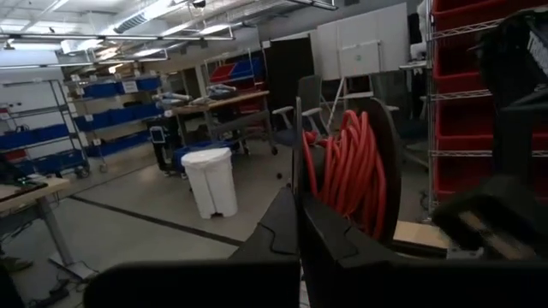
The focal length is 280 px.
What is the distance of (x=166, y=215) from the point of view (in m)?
2.85

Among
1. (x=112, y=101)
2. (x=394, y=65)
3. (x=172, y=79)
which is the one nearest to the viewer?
(x=394, y=65)

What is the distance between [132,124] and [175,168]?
2.05 metres

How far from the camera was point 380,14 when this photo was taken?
4.35 metres

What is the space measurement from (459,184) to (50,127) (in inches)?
214.88

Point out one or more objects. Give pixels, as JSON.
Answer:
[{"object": "red cord", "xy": [343, 167]}]

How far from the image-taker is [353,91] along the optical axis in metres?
5.02

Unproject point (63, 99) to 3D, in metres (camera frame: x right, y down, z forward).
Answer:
(-3.599, -0.964, 4.653)

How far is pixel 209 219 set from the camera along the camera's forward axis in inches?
102.73

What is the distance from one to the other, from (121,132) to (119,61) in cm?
159.7

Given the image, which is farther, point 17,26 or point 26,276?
point 17,26

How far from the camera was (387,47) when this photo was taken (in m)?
4.39

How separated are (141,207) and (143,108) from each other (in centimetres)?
265.1

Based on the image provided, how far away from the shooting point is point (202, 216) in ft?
8.81

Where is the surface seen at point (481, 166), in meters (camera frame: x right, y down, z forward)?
(1.185, 0.058, 1.578)

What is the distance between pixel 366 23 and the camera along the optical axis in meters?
4.48

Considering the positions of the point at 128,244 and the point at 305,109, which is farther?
the point at 305,109

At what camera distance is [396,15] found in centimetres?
425.3
